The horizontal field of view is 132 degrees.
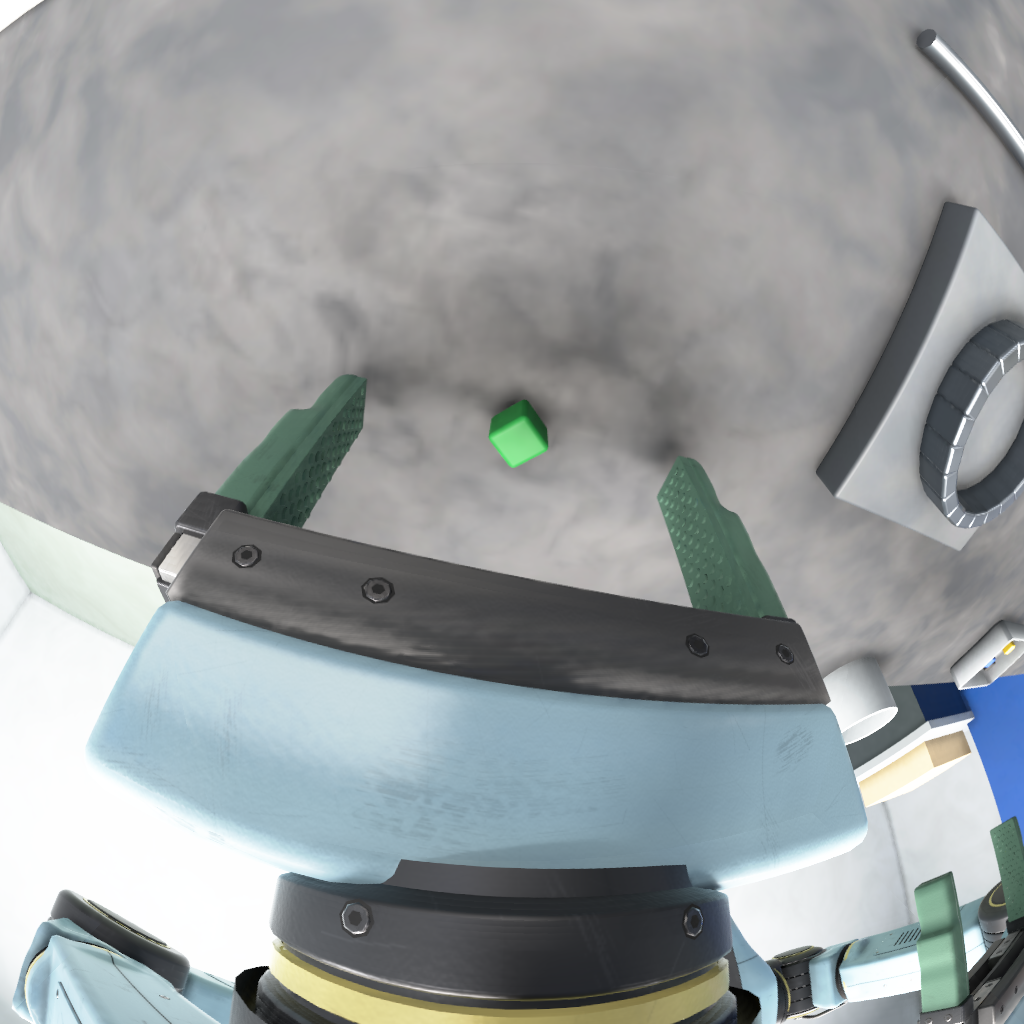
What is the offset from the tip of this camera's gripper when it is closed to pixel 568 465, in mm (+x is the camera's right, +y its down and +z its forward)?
(19, 7, 22)

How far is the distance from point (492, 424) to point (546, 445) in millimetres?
20

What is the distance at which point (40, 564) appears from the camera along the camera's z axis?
5.161 ft

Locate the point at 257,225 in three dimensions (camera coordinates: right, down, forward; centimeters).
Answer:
(-8.8, -9.9, 11.3)

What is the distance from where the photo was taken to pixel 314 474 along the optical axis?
106 mm

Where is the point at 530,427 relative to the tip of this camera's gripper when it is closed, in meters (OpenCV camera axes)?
(0.003, -0.003, -0.005)

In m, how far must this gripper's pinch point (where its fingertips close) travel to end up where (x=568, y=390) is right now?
0.024

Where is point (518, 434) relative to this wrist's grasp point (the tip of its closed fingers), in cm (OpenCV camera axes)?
(-0.1, -0.1, -0.4)

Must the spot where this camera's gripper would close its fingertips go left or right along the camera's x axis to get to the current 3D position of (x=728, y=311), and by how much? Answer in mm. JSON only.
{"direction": "right", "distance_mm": 71}

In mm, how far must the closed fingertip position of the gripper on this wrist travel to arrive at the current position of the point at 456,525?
60

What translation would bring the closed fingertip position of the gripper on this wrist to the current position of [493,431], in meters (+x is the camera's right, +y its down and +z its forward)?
(-0.010, -0.002, -0.002)

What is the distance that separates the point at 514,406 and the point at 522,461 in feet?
0.065

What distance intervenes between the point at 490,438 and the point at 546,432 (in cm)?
2.1

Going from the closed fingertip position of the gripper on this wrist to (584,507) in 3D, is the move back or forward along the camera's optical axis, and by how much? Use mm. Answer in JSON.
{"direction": "forward", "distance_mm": 35}

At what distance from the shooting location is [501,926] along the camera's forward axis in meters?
0.025

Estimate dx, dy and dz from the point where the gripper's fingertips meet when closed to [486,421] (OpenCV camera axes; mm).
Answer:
(-13, -8, 11)

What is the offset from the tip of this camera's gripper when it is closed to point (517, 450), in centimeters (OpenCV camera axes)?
(-0.2, 0.4, 0.0)

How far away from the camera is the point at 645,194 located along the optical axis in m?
0.108

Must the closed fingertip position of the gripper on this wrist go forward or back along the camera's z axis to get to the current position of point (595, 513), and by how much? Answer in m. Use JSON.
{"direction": "forward", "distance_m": 0.037}

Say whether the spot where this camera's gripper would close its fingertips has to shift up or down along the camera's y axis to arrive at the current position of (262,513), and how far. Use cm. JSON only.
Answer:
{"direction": "down", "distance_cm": 2.6}
